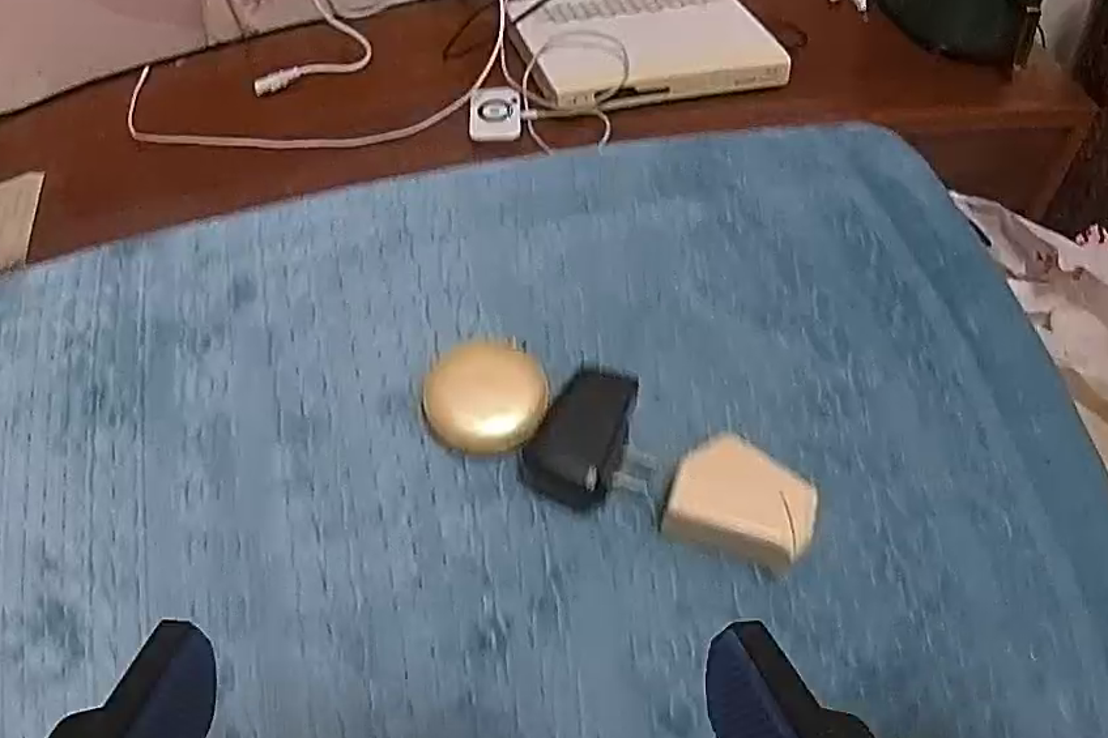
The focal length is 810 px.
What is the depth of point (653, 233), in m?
0.398
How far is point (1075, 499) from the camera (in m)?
0.301
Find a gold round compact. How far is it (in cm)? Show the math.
Location: (484, 396)
Edge pixels: (421, 397), (549, 397)
Size in pixels = 549 − 421 = 128 px
Real size ≈ 5.5 cm
Distance = focal length × real size / size in pixels = 810 × 5.5 / 128 = 34.8 cm
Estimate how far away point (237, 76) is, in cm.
99.8
